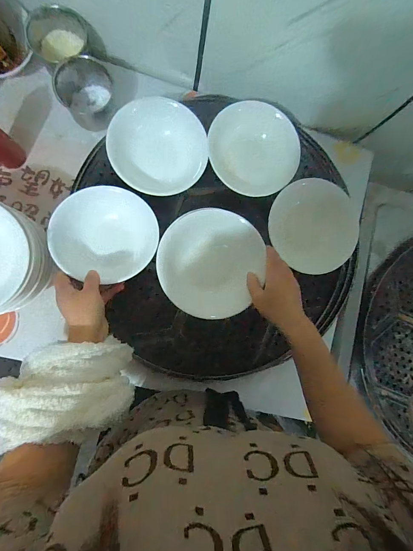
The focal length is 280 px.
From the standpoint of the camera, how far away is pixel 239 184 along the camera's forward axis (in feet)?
1.725

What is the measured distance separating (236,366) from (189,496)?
0.357 metres

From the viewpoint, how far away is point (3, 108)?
1.749ft

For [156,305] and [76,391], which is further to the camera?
[156,305]

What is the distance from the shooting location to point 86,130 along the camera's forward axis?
552mm

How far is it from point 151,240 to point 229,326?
0.707 feet

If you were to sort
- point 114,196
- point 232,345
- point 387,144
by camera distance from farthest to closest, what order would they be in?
point 387,144, point 232,345, point 114,196

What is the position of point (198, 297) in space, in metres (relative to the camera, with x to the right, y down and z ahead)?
(-0.013, 0.036, 0.455)

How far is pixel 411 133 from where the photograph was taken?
0.952m

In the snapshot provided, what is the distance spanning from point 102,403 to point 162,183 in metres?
0.353

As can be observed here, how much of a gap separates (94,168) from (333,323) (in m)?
0.560

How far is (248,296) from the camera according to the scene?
44.3 cm

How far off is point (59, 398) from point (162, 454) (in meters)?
0.165

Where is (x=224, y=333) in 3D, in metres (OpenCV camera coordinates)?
(0.034, 0.110, 0.537)

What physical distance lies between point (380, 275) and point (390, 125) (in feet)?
2.326

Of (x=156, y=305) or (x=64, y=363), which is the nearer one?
(x=64, y=363)

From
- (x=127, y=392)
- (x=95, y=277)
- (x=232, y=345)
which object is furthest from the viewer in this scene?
(x=232, y=345)

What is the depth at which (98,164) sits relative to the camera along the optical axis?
515 mm

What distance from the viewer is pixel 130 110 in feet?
1.555

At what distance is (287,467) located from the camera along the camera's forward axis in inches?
8.57

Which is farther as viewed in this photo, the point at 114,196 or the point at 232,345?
the point at 232,345

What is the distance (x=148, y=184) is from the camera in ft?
1.606

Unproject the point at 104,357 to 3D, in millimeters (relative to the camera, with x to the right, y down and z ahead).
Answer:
(-133, 108, 371)
